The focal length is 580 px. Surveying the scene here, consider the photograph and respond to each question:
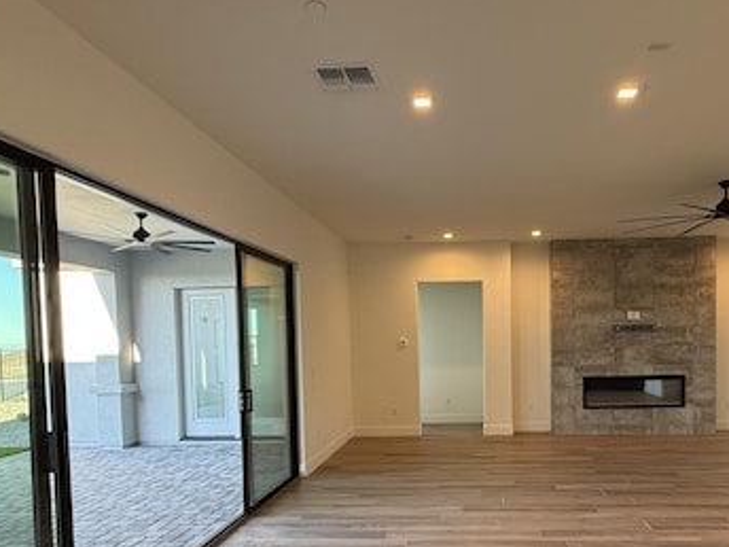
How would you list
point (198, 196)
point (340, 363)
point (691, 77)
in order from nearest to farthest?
point (691, 77) < point (198, 196) < point (340, 363)

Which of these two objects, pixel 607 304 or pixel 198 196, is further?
pixel 607 304

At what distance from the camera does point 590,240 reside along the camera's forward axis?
8.30m

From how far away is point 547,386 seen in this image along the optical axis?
830 centimetres

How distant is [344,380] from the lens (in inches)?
327

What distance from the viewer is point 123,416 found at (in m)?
8.50

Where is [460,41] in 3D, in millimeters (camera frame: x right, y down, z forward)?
(484, -1070, 2906)

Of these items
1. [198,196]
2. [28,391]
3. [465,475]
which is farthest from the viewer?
[465,475]

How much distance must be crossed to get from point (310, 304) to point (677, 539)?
4.50 metres

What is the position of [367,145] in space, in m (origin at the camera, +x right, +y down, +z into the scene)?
(0.06, -0.88, 4.42)

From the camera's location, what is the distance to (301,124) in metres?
4.04

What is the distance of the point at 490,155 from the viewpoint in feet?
15.1

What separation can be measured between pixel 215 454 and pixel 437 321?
14.3 ft

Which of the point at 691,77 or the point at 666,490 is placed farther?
the point at 666,490

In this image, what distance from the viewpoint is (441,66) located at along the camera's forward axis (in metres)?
3.16

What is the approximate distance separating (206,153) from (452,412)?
22.7 feet

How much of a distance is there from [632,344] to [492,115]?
5.64m

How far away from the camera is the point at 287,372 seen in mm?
6095

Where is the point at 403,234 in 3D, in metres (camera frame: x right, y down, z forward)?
(0.59, -0.48, 8.05)

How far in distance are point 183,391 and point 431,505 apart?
5161 mm

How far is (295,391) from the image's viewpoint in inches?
244

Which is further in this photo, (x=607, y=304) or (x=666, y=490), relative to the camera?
(x=607, y=304)

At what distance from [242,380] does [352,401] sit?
405cm
